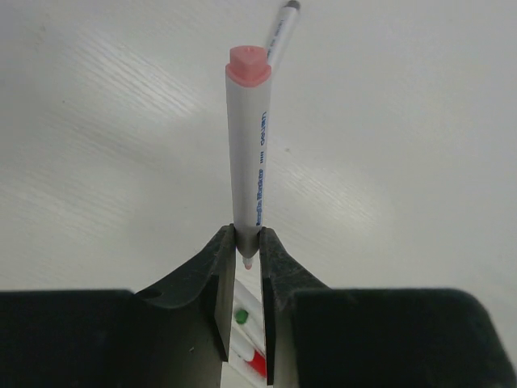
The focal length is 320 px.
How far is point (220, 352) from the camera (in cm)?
9.4
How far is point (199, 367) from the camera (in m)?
0.069
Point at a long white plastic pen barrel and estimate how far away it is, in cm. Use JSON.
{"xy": [248, 70], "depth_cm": 8.2}
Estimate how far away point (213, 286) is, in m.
0.081
